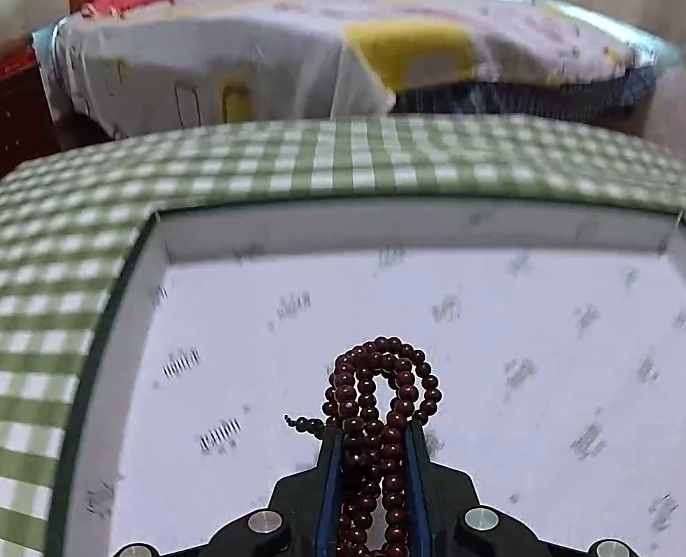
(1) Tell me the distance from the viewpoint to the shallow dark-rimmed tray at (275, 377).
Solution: 17.5 centimetres
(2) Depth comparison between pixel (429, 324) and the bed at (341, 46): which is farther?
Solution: the bed at (341, 46)
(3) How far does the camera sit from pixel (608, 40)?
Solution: 104.2 centimetres
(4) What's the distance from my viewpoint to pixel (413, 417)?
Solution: 12.2 centimetres
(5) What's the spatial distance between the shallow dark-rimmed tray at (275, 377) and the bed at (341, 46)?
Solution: 38.7 centimetres
